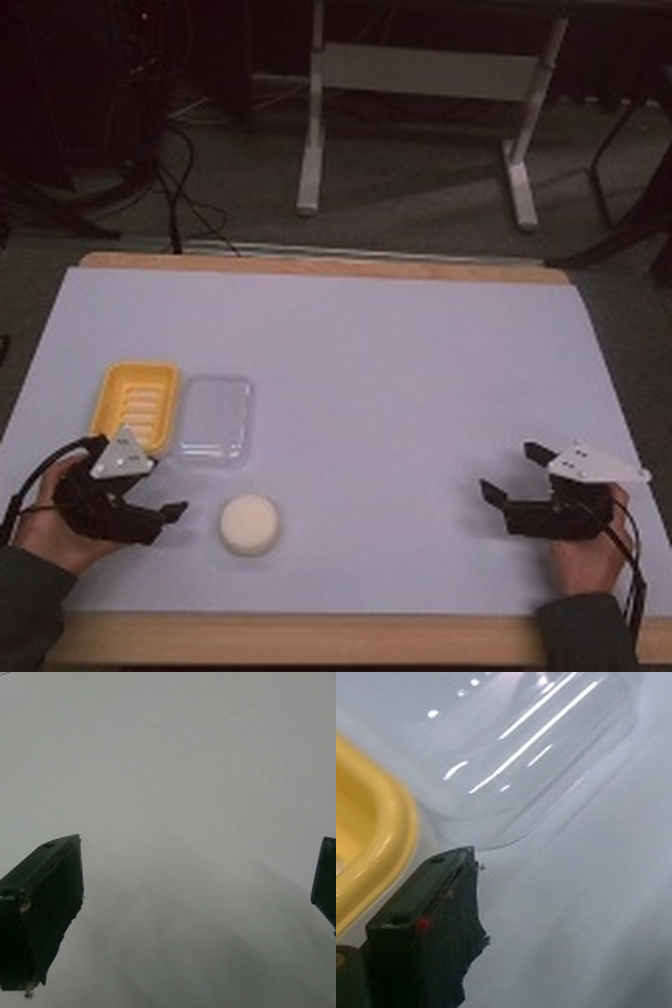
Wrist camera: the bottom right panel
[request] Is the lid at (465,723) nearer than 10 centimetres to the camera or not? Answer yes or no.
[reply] no
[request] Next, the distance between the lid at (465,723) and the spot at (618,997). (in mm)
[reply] 115 millimetres
